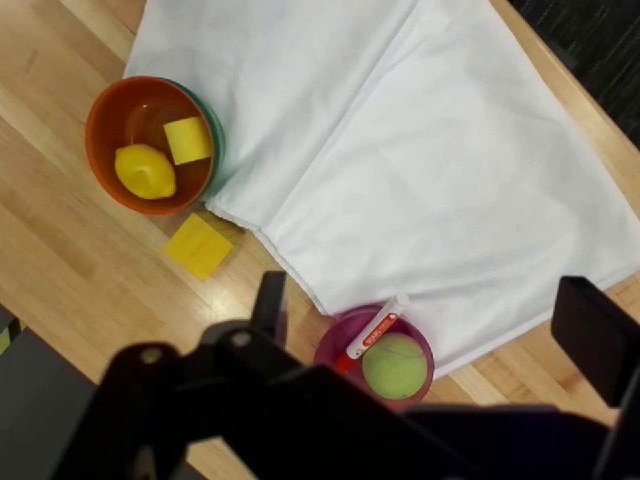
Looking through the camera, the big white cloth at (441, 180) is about 476 millimeters away.
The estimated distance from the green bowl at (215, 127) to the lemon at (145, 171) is 75 millimeters.
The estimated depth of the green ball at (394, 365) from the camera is 466 millimeters.
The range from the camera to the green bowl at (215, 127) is 442 millimeters.
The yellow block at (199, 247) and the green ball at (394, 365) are 219 millimeters apart.
